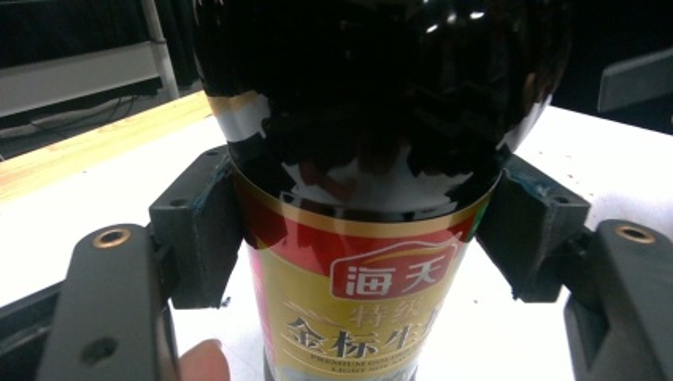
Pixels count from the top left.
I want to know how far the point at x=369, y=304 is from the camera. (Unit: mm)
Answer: 79 mm
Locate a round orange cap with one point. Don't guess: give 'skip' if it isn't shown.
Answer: skip
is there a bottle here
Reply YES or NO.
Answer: YES
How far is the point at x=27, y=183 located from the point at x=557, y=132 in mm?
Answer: 511 mm
